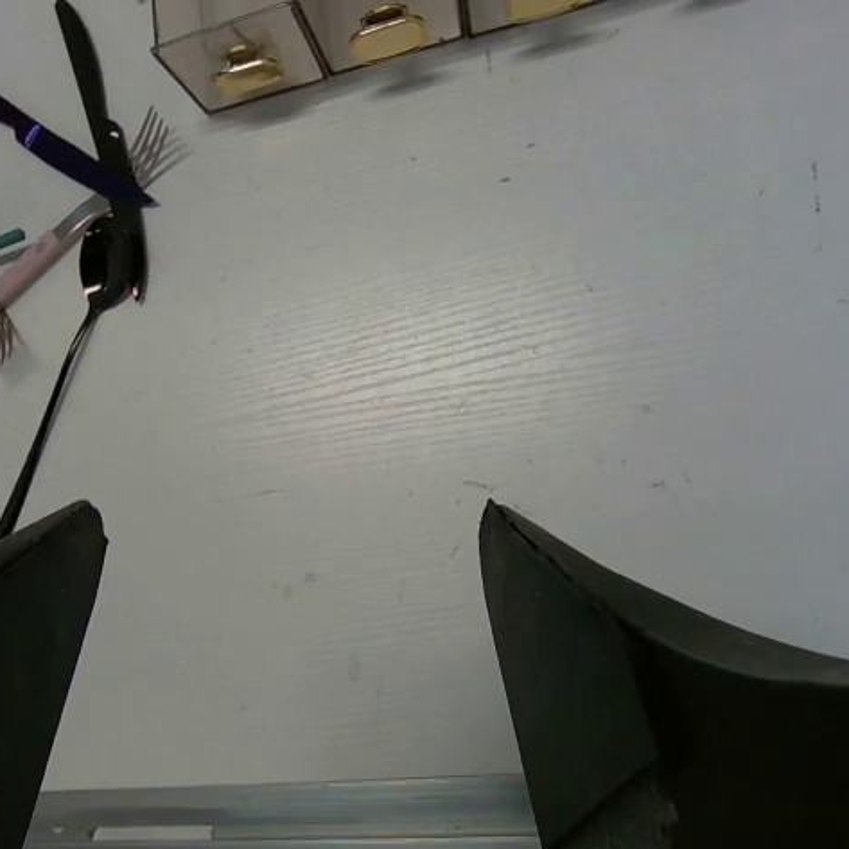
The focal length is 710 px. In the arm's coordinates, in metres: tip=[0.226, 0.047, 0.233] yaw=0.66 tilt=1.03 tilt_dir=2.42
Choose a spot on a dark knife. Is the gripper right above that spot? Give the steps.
Dark knife: pixel (42, 142)
Where the gripper would land: (439, 521)
Gap right in the picture: about -0.251 m
Gap up in the picture: about 0.242 m
Picture right, in the arm's axes = (cos(yaw), sin(yaw)) = (cos(0.66), sin(0.66)) = (0.790, 0.613)
Picture up, in the arm's axes = (-sin(yaw), cos(yaw)) = (-0.613, 0.790)
Move = gap right * picture right + gap up * picture up = -0.251 * (0.790, 0.613) + 0.242 * (-0.613, 0.790) = (-0.347, 0.037) m
Goal = tip + move = (0.226, 0.047) + (-0.347, 0.037) = (-0.121, 0.084) m
Distance to move = sqrt((-0.347)^2 + 0.037^2) = 0.349 m
Lined up (within 0.02 m)? 0.349 >= 0.02, so no
